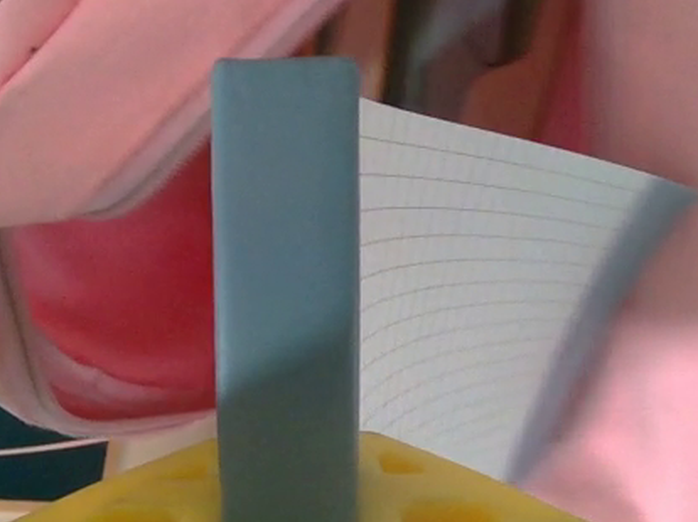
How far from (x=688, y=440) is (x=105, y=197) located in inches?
6.65

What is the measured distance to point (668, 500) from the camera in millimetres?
198

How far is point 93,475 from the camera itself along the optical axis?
68.5 cm

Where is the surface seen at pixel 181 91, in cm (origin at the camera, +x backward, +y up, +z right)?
(-14.9, 3.9, -3.9)

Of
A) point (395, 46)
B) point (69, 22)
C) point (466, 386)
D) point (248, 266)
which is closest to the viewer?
point (248, 266)

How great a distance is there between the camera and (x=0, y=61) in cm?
14.0

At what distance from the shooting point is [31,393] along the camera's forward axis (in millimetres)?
189

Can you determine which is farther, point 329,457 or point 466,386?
point 466,386

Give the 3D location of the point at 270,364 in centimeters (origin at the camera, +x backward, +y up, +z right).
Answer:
(-6.1, -0.9, -0.7)

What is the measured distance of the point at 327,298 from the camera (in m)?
0.061

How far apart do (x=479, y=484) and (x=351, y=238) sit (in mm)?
34

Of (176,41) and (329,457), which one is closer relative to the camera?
(329,457)

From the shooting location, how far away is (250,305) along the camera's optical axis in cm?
6.0

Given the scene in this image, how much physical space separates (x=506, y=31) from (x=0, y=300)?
0.199 meters

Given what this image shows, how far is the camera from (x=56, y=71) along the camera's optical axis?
0.464ft

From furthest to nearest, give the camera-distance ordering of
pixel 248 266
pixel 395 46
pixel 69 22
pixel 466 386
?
pixel 395 46 → pixel 466 386 → pixel 69 22 → pixel 248 266

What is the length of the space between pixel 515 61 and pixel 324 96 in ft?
0.709

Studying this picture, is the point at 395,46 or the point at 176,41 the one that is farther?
the point at 395,46

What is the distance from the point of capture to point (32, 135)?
0.144 m

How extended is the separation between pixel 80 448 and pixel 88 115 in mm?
620

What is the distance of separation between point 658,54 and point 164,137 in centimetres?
15.2

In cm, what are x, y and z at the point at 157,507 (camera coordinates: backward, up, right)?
(-7.0, -2.6, -2.0)

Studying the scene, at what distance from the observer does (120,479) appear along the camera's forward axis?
76mm
